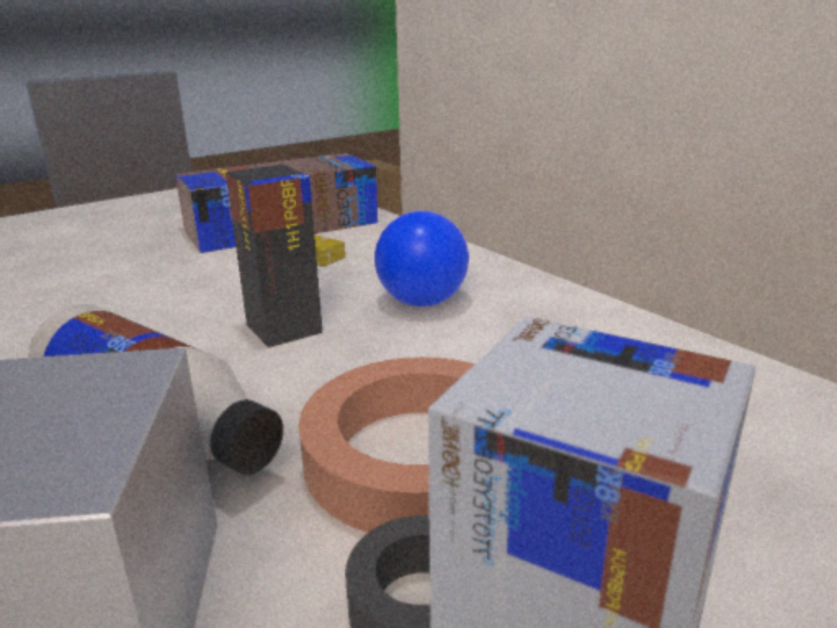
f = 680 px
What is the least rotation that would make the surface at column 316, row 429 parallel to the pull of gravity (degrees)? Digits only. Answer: 90
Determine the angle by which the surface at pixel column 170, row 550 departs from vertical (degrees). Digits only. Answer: 0
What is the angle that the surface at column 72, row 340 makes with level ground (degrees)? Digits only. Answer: 35
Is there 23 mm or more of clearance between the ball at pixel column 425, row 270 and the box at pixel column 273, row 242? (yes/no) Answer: Yes.
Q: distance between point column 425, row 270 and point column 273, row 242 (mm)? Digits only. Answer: 100
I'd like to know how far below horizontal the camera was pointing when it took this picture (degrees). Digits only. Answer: 25
